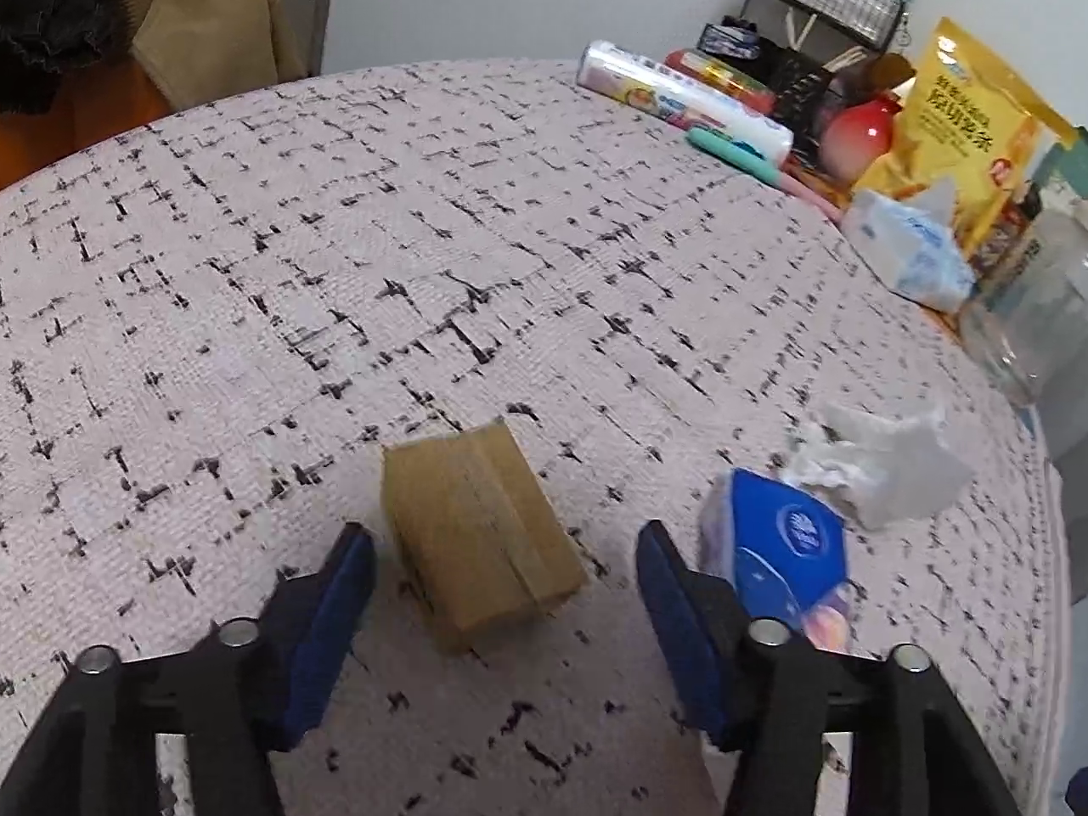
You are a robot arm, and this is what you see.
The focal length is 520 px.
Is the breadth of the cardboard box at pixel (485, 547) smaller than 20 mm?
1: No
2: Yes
1
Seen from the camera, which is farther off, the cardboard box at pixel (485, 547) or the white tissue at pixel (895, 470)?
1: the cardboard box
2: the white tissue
2
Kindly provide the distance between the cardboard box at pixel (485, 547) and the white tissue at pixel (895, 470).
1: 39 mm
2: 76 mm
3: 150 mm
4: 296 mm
3
